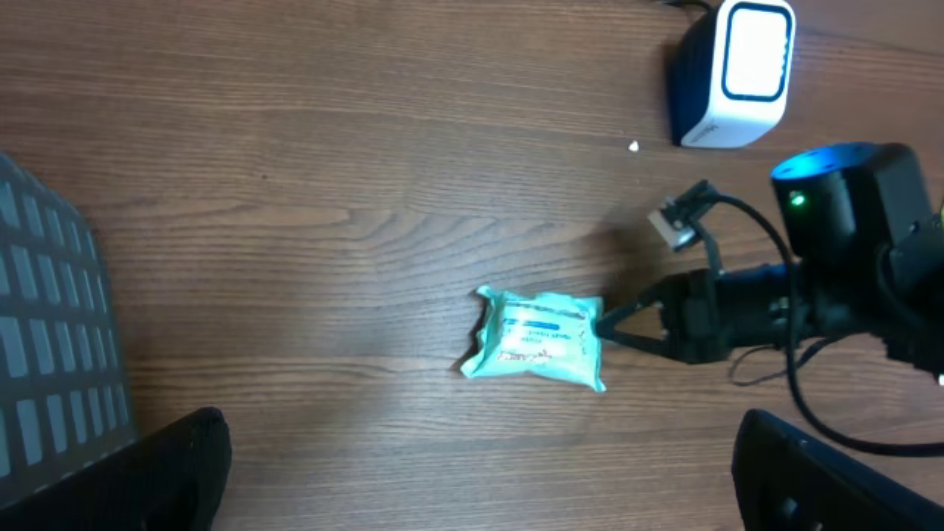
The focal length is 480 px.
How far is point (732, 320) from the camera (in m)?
0.333
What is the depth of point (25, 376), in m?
0.208
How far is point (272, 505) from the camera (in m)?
0.363
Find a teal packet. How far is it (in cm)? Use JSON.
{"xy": [539, 339], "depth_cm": 38.9}
